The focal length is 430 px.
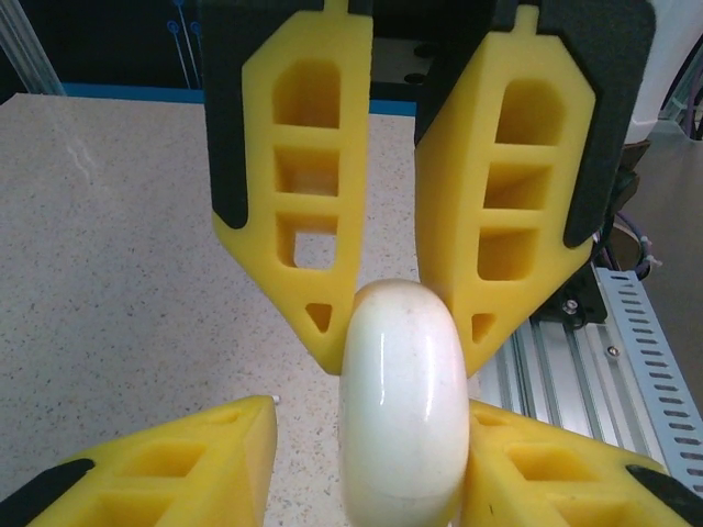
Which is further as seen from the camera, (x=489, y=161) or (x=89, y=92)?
(x=89, y=92)

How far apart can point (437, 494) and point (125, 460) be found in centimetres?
4.7

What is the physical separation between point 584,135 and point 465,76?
2.2 centimetres

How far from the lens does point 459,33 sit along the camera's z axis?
82 mm

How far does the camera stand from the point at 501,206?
0.291 feet

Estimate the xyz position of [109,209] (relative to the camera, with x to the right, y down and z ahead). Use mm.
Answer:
(-284, -63, 497)

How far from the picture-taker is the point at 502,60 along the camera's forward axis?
6.5 cm

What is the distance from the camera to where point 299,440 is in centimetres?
32.2

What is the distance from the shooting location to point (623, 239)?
1.511 ft

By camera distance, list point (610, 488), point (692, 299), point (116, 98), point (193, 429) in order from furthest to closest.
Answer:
point (116, 98) > point (692, 299) > point (193, 429) > point (610, 488)

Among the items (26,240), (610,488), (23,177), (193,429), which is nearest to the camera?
(610,488)

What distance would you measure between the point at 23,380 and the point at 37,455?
0.073 metres

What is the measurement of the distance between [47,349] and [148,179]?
244mm

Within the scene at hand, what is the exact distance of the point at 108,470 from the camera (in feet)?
0.203

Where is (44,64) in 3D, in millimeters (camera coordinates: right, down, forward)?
(-506, -327, 697)

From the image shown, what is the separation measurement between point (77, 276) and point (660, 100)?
53.7 centimetres

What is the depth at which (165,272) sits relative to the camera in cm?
43.3

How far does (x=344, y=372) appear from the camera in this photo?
0.075 m

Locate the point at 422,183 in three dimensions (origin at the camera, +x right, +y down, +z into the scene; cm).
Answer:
(1.8, -2.0, 10.7)

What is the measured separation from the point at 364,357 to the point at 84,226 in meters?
0.511

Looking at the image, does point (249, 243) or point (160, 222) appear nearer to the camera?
point (249, 243)

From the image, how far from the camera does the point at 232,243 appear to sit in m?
0.073

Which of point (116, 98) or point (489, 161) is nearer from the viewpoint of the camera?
point (489, 161)
